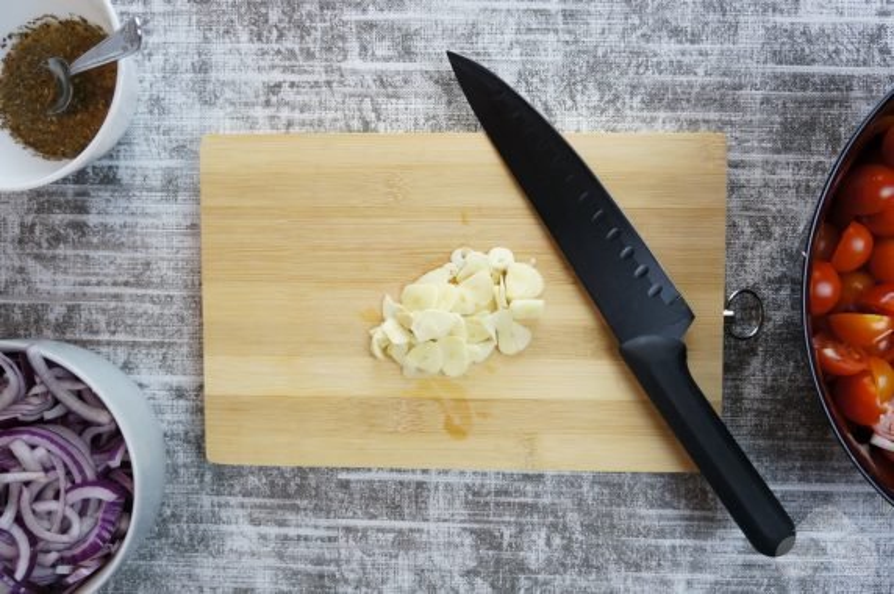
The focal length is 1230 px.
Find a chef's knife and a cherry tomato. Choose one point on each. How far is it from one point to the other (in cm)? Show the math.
Chef's knife: pixel (625, 296), depth ~ 65.9 cm
Cherry tomato: pixel (861, 329), depth ~ 61.4 cm
Gap across the image ~ 11.3 cm
Depth gap = 65.9 - 61.4 = 4.5 cm
Distance = sqrt(gap across the image**2 + depth gap**2) = sqrt(11.3**2 + 4.5**2) = 12.2 cm
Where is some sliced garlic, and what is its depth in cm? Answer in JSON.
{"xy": [460, 313], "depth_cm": 65.8}
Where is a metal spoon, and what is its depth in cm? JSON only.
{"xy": [94, 60], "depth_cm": 63.2}
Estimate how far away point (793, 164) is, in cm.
68.7
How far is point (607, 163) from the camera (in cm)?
66.6
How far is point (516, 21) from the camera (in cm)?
68.8
